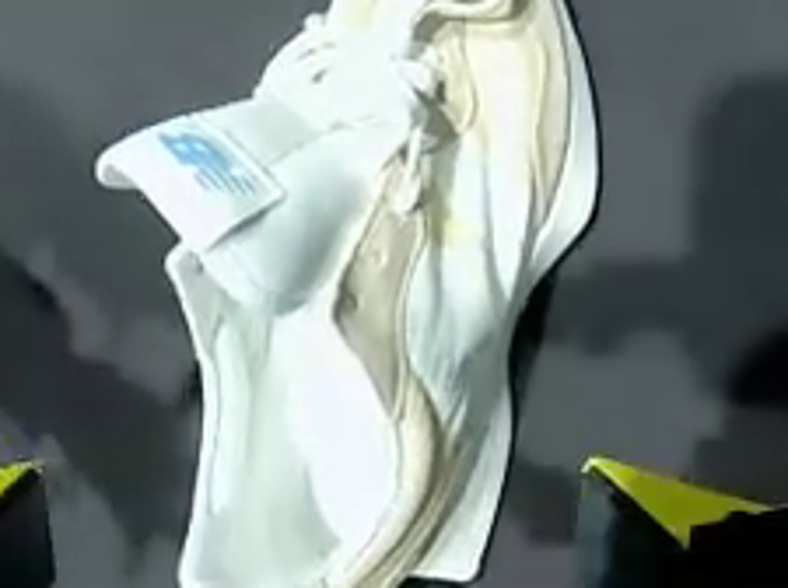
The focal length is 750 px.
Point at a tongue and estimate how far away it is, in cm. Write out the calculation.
Position in the image: (253, 190)
Edge pixels: (176, 120), (330, 258)
Size in the image = sqrt((330 - 176)^2 + (258 - 120)^2) = 207 px
Actual size ≈ 5.5 cm
Distance from the camera = focal length * actual size / size in the image = 750 * 5.5 / 207 = 19.9 cm
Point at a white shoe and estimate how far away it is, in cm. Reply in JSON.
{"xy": [372, 211], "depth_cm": 21.4}
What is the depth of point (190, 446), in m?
0.377
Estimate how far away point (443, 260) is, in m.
0.230
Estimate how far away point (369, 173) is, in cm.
21.6
